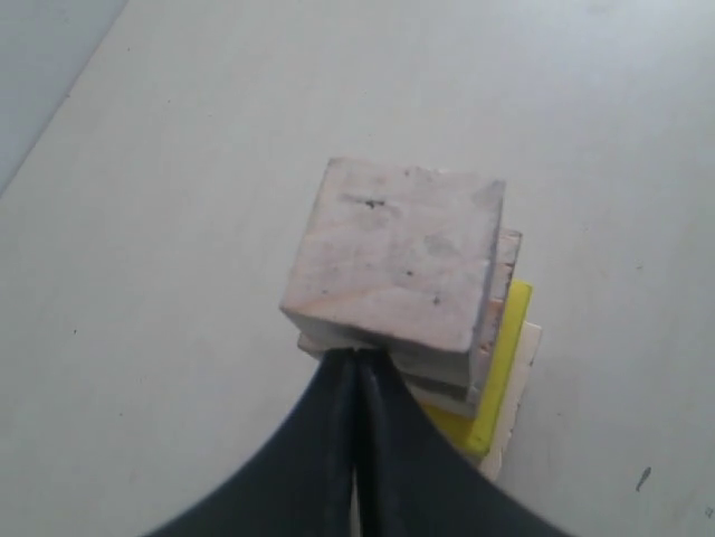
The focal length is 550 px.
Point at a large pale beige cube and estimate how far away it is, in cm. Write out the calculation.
Location: (393, 269)
Edge pixels: (297, 253), (489, 283)
Size in pixels = √((489 - 297)² + (283 - 253)²) = 194 px
True size ≈ 3.9 cm
Depth = focal length × true size / size in pixels = 550 × 3.9 / 194 = 11.1 cm
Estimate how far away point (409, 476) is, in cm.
7.2
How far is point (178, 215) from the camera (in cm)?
40.0
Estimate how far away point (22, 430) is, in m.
0.358
